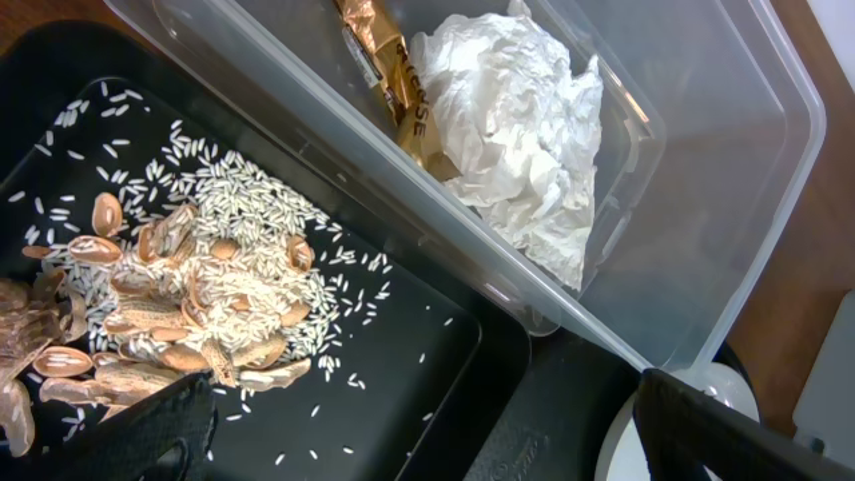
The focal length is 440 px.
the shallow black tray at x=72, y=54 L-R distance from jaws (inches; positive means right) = -5.6
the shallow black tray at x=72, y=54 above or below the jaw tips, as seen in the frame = above
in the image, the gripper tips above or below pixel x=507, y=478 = above
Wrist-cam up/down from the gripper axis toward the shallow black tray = up
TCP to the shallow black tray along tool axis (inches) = 4.6
